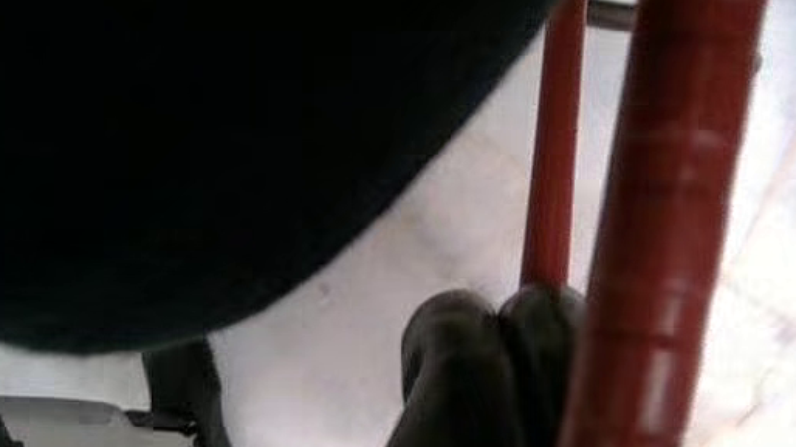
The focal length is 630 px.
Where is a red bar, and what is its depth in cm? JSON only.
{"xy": [702, 2], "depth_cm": 5.8}
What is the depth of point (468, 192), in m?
0.566
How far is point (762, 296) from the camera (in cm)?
55.3
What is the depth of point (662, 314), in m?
0.060
